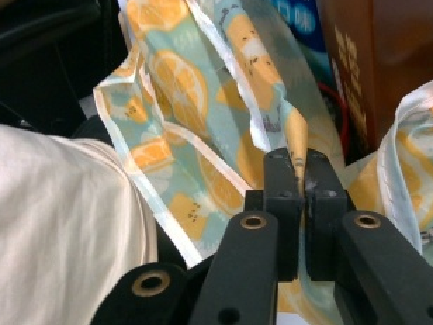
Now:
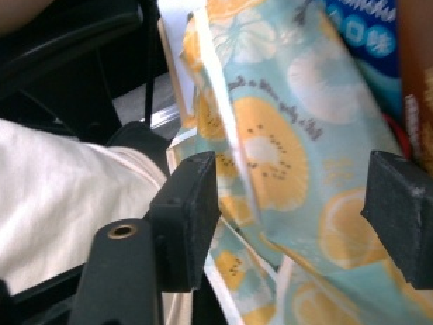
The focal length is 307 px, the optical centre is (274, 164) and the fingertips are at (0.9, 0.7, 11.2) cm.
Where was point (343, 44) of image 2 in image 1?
[287, 26]
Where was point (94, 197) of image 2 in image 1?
[55, 182]
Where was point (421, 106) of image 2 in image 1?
[339, 67]
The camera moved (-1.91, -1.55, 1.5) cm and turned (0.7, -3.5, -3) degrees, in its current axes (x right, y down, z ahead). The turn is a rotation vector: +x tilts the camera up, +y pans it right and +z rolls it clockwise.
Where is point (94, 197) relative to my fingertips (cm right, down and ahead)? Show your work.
Same point in image 1: (55, 182)
Lens distortion: small
Corrected for the turn = (55, 182) rotated by (-0.7, 3.5, 3) degrees = (81, 174)
Shift in y = 174 − 197 = -23 px
Pixels from centre = 174 − 164 = 10 px
Depth = (focal length × move down − pixels from centre × move ahead) ÷ shift = (307 × (-1.55) − 10 × 1.5) ÷ (-23) = (-475.85 − 15) ÷ (-23) = -490.85 ÷ (-23) = 21.3 cm
Right of the camera = (x − centre x) × depth ÷ focal length = (94 − 274) × 21.3 ÷ 307 = -12.5 cm
Down from the camera = (y − centre y) × depth ÷ focal length = (197 − 164) × 21.3 ÷ 307 = 2.3 cm
From the fingertips = (right, down, depth) − fingertips = (-12.5, 2.3, 21.3) − (0.9, 0.7, 11.2) = (-13.4, 1.6, 10.1) cm
Between the fingers? no
